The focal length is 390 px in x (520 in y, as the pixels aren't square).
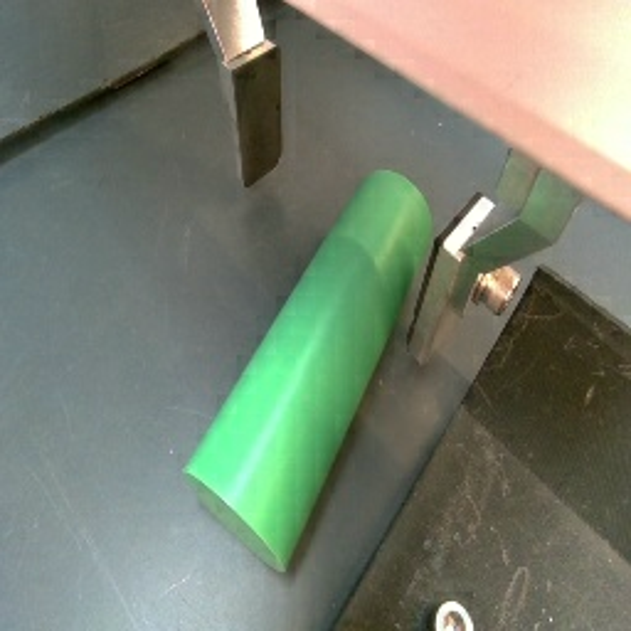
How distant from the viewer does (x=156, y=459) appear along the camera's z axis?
0.122 meters

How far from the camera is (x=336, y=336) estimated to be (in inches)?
4.38

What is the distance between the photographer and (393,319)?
0.129 metres

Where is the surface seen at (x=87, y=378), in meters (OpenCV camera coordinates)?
(-0.077, 0.016, 0.133)

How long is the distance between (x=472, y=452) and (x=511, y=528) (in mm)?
18

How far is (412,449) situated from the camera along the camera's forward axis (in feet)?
0.412

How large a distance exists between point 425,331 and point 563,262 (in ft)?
0.258

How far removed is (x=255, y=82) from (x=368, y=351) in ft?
0.268

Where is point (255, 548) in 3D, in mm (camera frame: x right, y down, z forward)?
(-14, 46, 103)

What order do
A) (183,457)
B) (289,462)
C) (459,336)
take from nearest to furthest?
1. (289,462)
2. (183,457)
3. (459,336)

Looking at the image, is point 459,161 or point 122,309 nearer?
point 122,309

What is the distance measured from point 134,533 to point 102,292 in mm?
73

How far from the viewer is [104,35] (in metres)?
0.196

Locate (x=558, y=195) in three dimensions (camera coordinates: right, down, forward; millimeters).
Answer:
(59, -22, 90)

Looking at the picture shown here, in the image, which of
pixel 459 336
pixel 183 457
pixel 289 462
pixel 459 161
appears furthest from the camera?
pixel 459 161

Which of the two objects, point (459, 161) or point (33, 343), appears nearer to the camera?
point (33, 343)

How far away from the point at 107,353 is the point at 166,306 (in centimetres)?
2.4

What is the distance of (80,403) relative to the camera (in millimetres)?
129

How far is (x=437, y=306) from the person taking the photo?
0.125 m

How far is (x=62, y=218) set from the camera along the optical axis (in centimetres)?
16.6

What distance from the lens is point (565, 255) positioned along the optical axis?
166mm

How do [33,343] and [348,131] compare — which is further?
[348,131]

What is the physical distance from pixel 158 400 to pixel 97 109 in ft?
0.456
